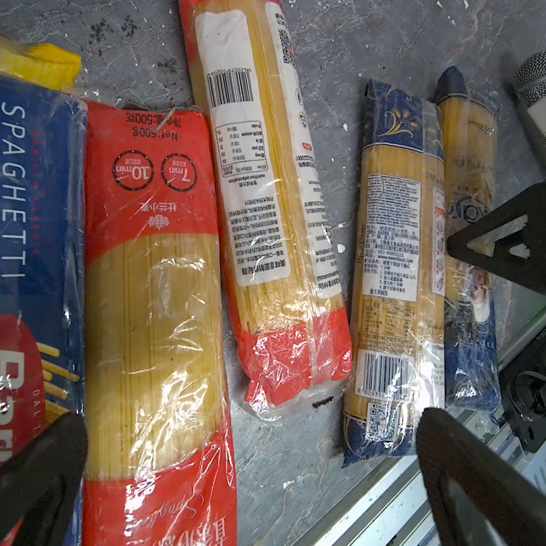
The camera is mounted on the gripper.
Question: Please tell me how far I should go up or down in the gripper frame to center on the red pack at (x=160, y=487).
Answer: 3.5 inches down

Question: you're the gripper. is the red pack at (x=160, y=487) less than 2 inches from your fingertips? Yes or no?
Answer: no

